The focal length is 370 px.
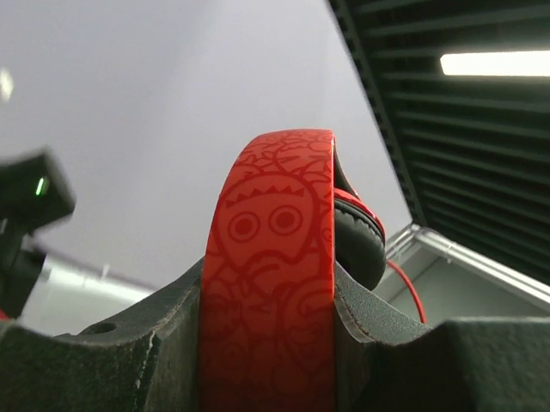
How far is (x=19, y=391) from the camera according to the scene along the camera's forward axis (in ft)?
0.131

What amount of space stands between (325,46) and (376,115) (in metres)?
2.218

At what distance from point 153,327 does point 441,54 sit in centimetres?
231.0

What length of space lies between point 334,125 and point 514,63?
1371 millimetres

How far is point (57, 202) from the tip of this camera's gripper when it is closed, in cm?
30.3

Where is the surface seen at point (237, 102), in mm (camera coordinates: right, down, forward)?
(-71, -197, 714)

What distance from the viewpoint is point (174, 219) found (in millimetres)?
745

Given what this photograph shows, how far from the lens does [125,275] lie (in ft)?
2.461

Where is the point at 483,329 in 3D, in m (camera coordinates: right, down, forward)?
(0.019, 0.011, 0.033)

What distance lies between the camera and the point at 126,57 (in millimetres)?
626

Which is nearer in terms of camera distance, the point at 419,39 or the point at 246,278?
the point at 246,278

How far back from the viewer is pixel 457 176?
2528 mm

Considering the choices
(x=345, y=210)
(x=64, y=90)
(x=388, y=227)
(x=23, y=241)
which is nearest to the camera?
(x=345, y=210)

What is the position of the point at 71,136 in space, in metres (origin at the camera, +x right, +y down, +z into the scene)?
(-0.342, -0.118, 0.636)

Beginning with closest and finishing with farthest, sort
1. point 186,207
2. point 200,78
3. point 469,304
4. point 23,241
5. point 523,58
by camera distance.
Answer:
point 23,241
point 200,78
point 186,207
point 523,58
point 469,304

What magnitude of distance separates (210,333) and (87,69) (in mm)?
643

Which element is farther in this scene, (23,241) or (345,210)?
(23,241)

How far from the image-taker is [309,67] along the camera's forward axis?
744 mm

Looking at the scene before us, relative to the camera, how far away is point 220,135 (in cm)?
72.2

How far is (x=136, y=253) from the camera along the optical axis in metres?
0.741

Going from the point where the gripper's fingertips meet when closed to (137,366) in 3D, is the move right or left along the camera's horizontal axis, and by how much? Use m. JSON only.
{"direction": "left", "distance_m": 0.020}

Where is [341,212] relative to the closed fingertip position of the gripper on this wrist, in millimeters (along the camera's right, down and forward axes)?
(32, -18, 16)

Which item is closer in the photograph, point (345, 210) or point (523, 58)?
point (345, 210)

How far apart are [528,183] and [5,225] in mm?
2480

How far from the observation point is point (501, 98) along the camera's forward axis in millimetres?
1888

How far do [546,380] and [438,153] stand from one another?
9.137ft

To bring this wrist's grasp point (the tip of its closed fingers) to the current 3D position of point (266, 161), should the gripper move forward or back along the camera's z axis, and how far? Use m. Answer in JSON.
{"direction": "back", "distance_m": 0.028}
